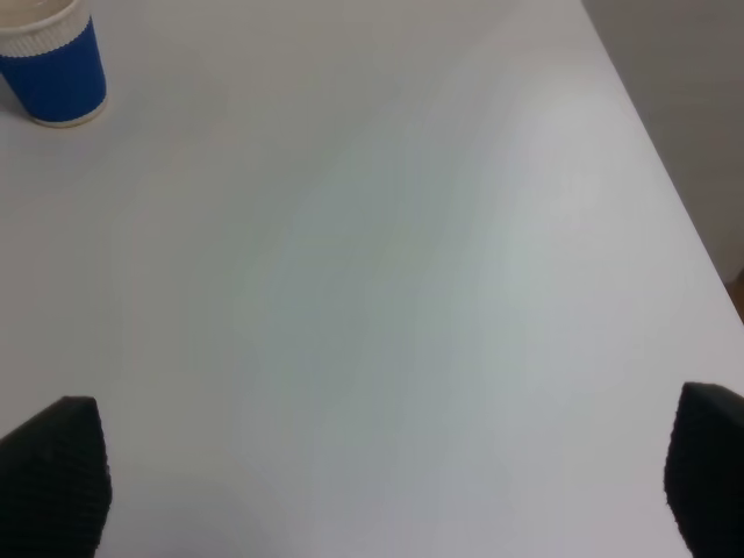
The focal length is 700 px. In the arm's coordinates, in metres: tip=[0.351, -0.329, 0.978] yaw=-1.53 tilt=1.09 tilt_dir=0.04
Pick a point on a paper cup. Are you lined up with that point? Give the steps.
Paper cup: at (50, 58)
Going straight down, the gripper lands: below the picture
Offset right in the picture: about -0.211 m
Offset up in the picture: about 0.354 m
Picture right, in the arm's axes = (cos(yaw), sin(yaw)) = (cos(-1.53), sin(-1.53)) = (0.041, -0.999)
Picture up, in the arm's axes = (-sin(yaw), cos(yaw)) = (0.999, 0.041)
Move = offset right * picture right + offset up * picture up = -0.211 * (0.041, -0.999) + 0.354 * (0.999, 0.041) = (0.345, 0.225) m
Goal = tip + move = (0.351, -0.329) + (0.345, 0.225) = (0.696, -0.104) m
Distance to move = sqrt(0.345^2 + 0.225^2) = 0.412 m
Lined up (within 0.02 m)? 0.412 >= 0.02, so no
